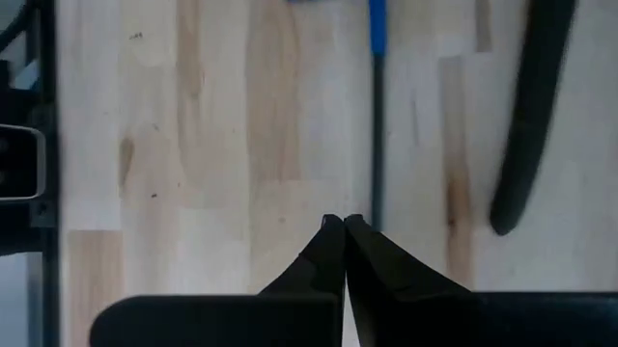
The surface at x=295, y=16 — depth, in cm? 15.0 centimeters
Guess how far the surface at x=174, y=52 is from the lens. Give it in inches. 6.8 inches
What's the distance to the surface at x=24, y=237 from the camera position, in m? 0.208 meters
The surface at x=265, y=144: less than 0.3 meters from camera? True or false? True
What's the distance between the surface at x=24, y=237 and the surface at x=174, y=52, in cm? 16.4 centimeters
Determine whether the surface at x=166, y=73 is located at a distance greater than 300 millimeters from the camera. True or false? False
